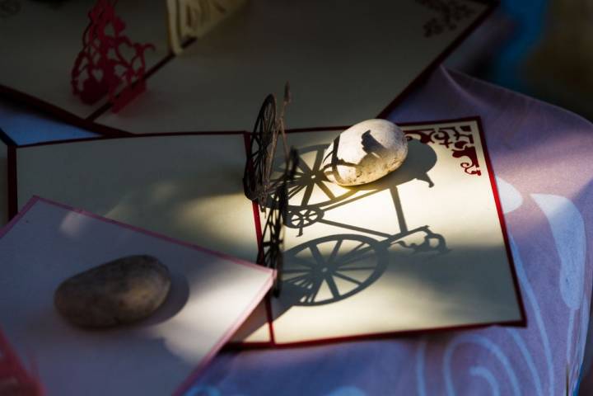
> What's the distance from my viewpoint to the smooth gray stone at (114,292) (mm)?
The camera is 590 mm from the smooth gray stone at (114,292).
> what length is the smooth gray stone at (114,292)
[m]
Looks like 0.06 m.
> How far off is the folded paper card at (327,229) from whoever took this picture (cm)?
66 cm.
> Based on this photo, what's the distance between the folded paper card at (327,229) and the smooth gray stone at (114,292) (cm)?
Roughly 13 cm in a straight line.
